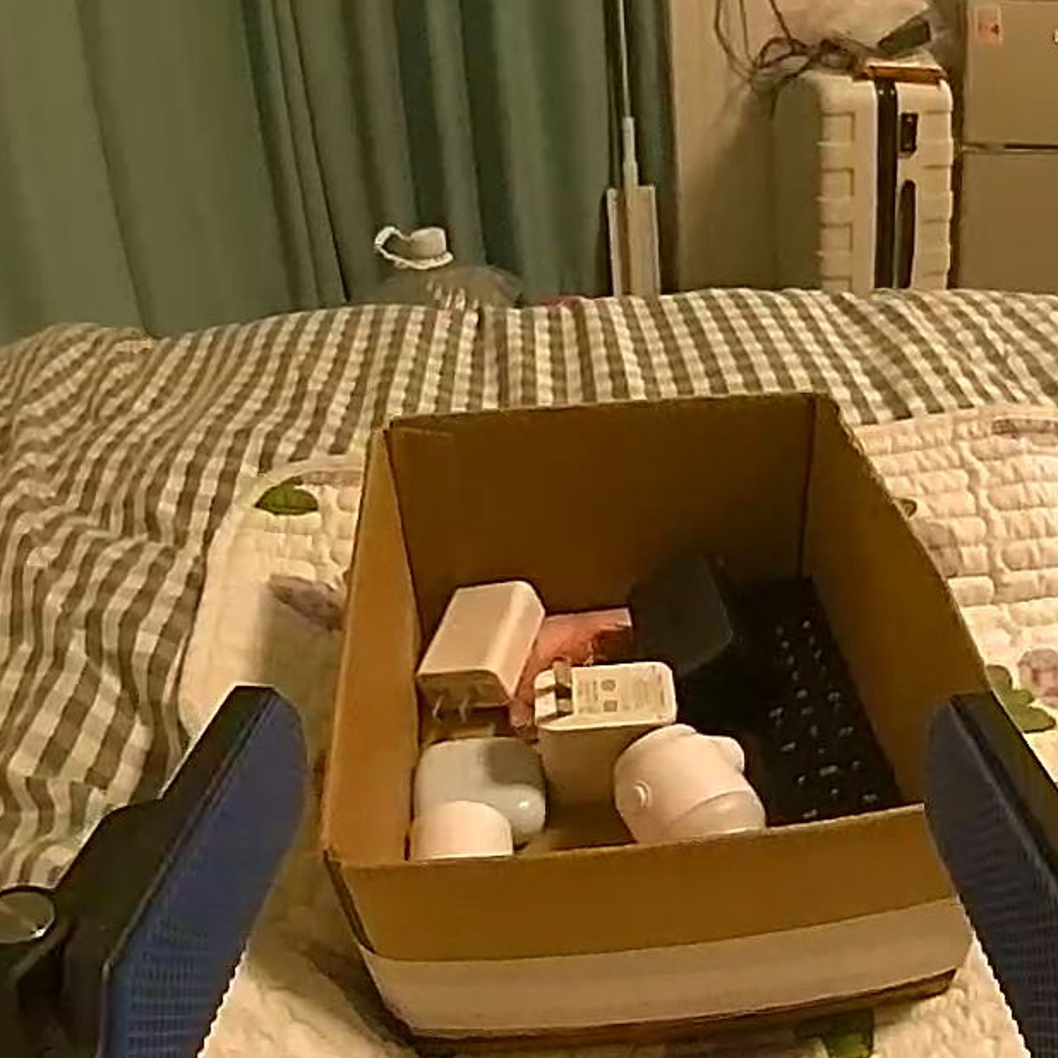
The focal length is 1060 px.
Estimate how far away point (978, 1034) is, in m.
0.283
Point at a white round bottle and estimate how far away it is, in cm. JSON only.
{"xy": [685, 786], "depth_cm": 33.5}
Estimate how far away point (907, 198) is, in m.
1.888
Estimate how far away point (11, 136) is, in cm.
122.6
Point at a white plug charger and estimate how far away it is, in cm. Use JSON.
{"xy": [479, 631], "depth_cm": 42.8}
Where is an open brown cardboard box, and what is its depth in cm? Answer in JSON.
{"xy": [650, 906], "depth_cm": 25.0}
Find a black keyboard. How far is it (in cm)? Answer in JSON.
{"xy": [822, 717], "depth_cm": 38.9}
